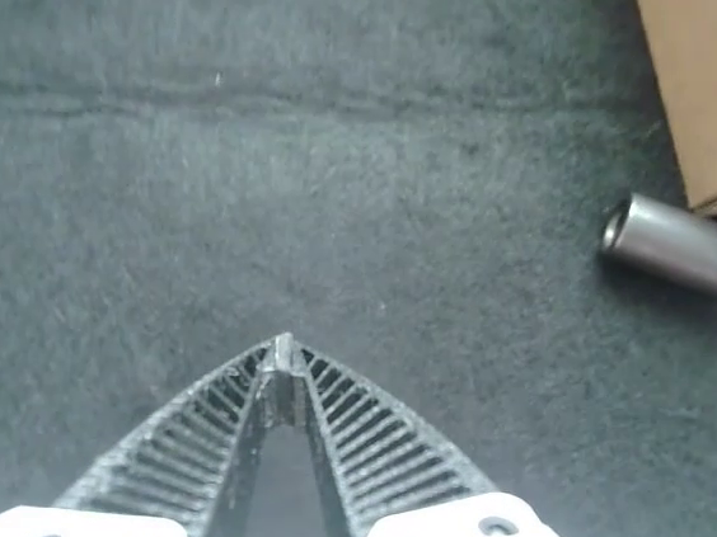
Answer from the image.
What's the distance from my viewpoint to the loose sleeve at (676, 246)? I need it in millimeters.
130 millimeters
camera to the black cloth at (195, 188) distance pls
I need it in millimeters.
145 millimeters
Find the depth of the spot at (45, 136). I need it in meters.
0.15 meters
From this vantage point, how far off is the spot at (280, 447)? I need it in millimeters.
134 millimeters
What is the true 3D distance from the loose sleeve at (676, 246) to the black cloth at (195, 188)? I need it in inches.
4 inches
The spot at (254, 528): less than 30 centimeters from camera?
yes
